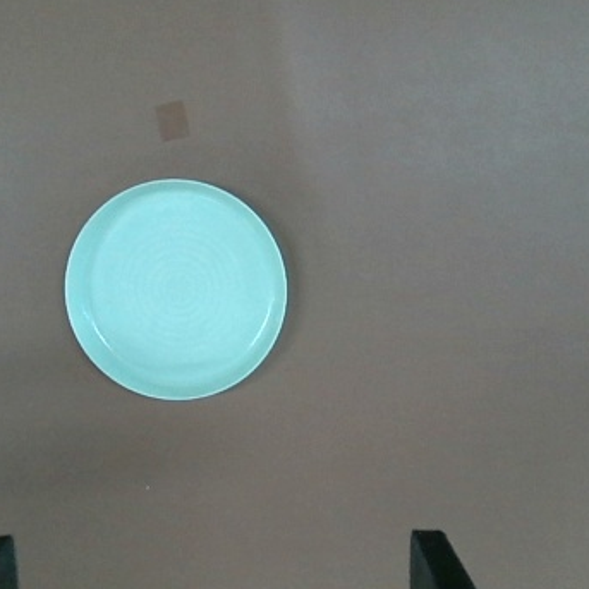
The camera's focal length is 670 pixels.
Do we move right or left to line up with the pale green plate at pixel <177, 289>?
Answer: Left.
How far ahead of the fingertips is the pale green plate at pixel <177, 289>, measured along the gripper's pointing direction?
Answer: 40.5 cm.
